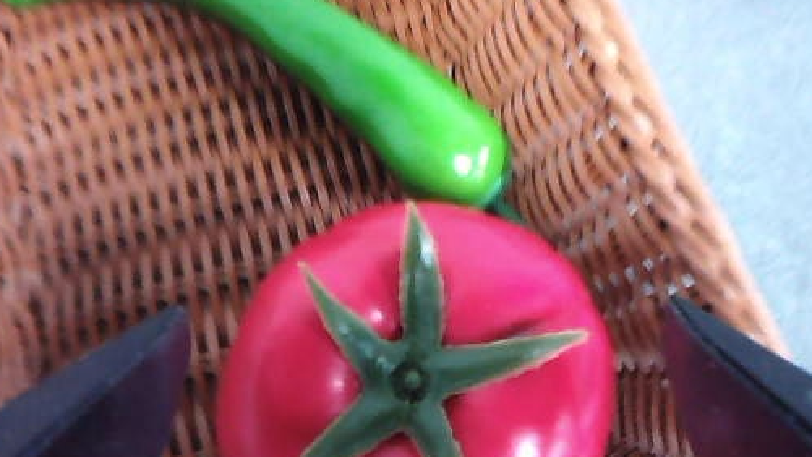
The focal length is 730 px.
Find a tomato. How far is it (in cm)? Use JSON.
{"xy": [530, 428], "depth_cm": 13.3}
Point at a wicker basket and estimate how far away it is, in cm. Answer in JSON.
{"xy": [112, 164], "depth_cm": 21.6}
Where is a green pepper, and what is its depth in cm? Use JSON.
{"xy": [443, 145], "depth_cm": 18.9}
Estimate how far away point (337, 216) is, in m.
0.214
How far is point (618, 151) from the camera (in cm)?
17.4
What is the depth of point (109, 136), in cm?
21.9
